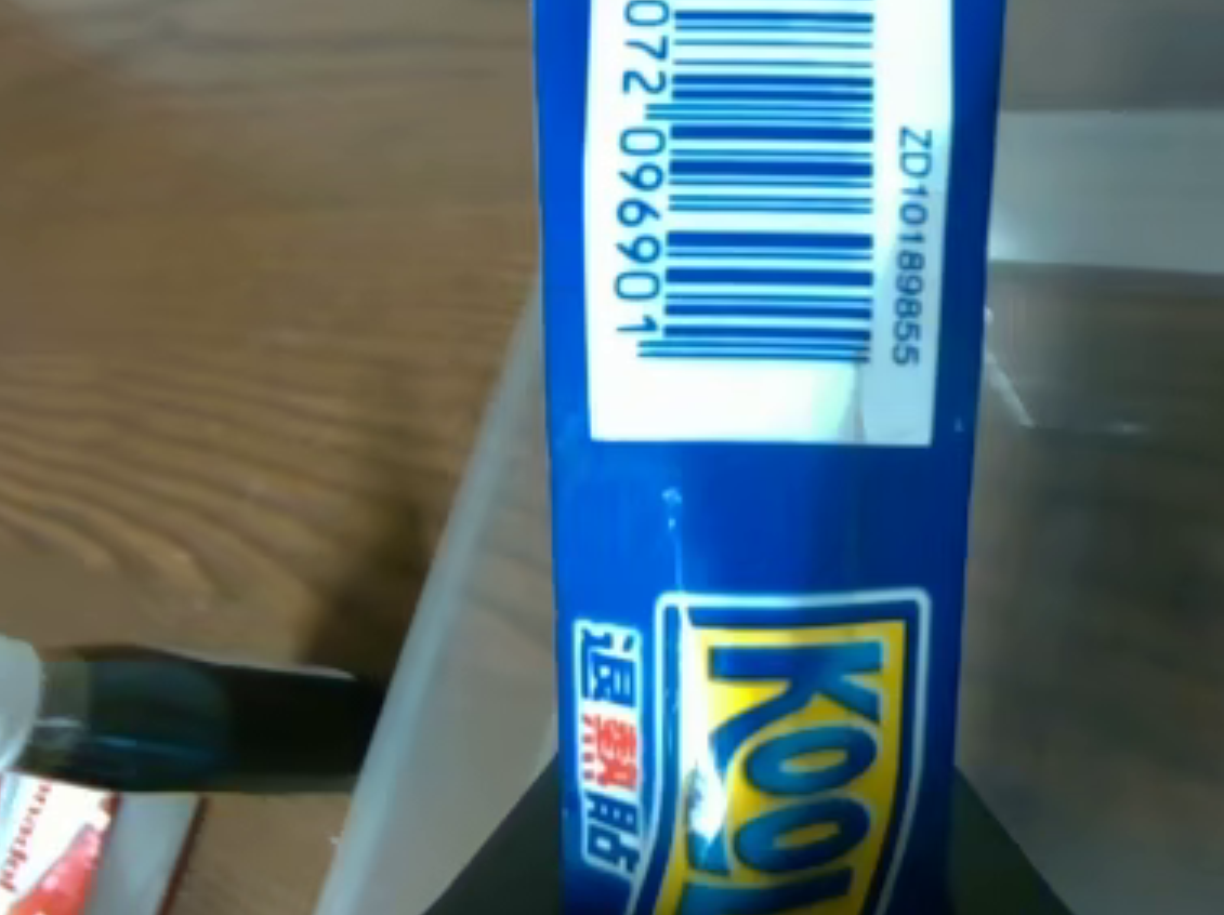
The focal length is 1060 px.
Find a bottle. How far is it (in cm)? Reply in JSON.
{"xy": [105, 718], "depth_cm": 22.8}
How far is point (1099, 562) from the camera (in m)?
0.212
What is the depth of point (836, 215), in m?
0.055
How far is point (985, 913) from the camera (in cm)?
6.1
